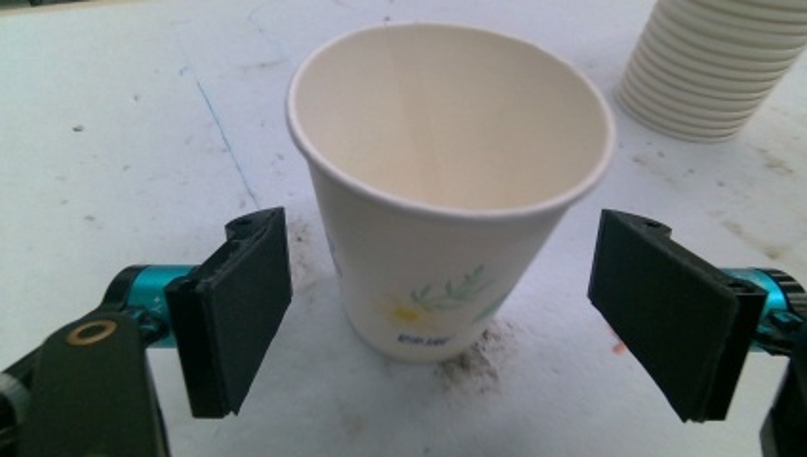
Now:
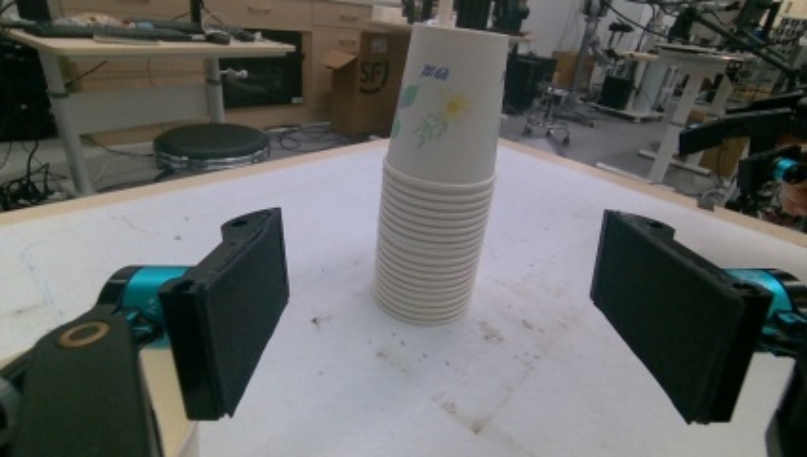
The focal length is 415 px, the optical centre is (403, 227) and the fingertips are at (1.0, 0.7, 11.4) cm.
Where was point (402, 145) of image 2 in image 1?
out of view
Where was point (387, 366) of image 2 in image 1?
[647, 173]
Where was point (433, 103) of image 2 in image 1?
out of view
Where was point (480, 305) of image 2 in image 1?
[756, 131]
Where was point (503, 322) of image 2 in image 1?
[790, 154]
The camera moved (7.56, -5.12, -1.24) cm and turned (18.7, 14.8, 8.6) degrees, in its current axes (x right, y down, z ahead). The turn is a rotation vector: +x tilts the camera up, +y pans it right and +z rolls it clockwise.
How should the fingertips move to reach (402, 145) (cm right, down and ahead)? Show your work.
In image 1: out of view, so can't triangulate
Depth by eye ≈ 23.6 cm
Right of the camera = (x - centre x) · depth / focal length = (402 - 403) · 23.6 / 415 = -0.1 cm
Down from the camera = (y - centre y) · depth / focal length = (145 - 227) · 23.6 / 415 = -4.7 cm
Offset = (right, down, depth) - fingertips = (-0.1, -4.7, 23.6) - (1.0, 0.7, 11.4) = (-1.1, -5.4, 12.2) cm
Between the fingers? no
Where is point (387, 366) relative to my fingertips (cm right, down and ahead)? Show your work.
In image 1: (647, 173)
Lens distortion: small
Corrected for the turn = (647, 173) rotated by (-18.7, -14.8, -8.6) degrees = (519, 284)
Shift in x = 519 - 387 = 132 px
Pixels from centre = 519 - 403 = 116 px
Depth = (focal length · move right - pixels from centre · move ahead) / shift = (415 · 7.56 - 116 · (-1.24)) / 132 = (3137.4 - (-143.84)) / 132 = 3281.24 / 132 = 24.9 cm
Right of the camera = (x - centre x) · depth / focal length = (387 - 403) · 24.9 / 415 = -1.0 cm
Down from the camera = (y - centre y) · depth / focal length = (366 - 227) · 24.9 / 415 = 8.3 cm
Offset = (right, down, depth) - fingertips = (-1.0, 8.3, 24.9) - (1.0, 0.7, 11.4) = (-2.0, 7.6, 13.5) cm
Between the fingers? no
